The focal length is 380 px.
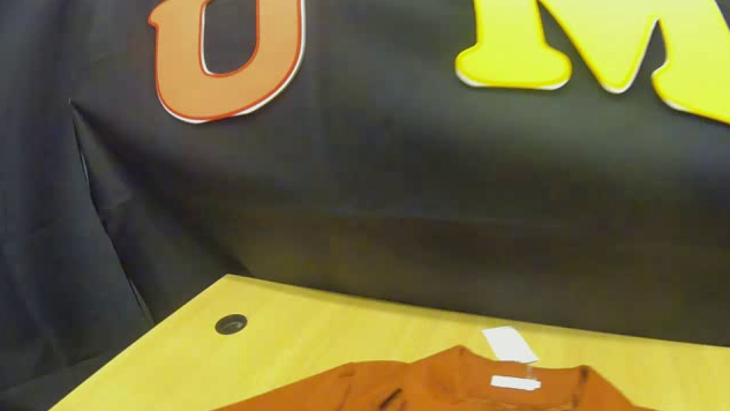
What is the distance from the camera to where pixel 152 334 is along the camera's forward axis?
0.521m

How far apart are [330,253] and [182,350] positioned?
28.9cm

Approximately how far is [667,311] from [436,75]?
0.450 m

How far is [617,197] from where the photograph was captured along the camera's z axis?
0.338 metres

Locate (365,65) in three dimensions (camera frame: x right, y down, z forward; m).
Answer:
(0.002, -0.187, 0.404)

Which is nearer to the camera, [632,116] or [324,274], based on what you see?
[632,116]

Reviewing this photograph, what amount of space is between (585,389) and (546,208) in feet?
0.784

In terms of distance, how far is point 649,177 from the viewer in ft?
1.022

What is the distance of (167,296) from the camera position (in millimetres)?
675

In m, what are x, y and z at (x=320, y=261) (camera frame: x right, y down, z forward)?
(-0.071, 0.099, 0.575)

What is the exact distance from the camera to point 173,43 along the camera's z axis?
0.457 metres

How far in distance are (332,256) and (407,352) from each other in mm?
199

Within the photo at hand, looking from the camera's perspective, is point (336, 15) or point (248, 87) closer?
point (336, 15)

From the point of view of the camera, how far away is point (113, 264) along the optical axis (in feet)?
2.016

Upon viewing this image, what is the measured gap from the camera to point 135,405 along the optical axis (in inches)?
13.53

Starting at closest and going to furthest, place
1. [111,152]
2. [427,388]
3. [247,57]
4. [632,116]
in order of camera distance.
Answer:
[632,116], [427,388], [247,57], [111,152]

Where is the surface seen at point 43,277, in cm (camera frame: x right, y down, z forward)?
(-70.3, 12.1, 57.5)

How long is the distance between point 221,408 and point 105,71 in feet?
2.102

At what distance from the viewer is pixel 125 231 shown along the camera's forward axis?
0.617 metres

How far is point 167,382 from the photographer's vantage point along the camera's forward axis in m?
0.399

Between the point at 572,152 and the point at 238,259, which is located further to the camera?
the point at 238,259

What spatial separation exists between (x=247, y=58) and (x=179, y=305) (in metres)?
0.566

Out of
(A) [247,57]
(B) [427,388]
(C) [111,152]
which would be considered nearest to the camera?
(B) [427,388]
